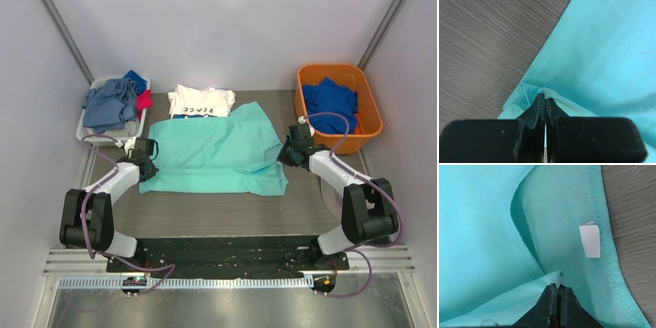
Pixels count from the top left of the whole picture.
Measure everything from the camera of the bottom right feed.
### What's the distance to the small white rectangular label at 590,240 from the camera position? I need it in centimetres. No need to be exact.
20

### What's the distance to pixel 529,209 from the camera position? I need it in centimetres. No need to be exact.
22

### What's the distance to pixel 492,193 from the camera position? I need it in centimetres. No need to be exact.
23

### What's the distance to pixel 494,169 from the camera position? I need it in centimetres. No need to be exact.
22

### What's the distance to pixel 503,308 from the camera position? I need it in centimetres. No need to be exact.
24

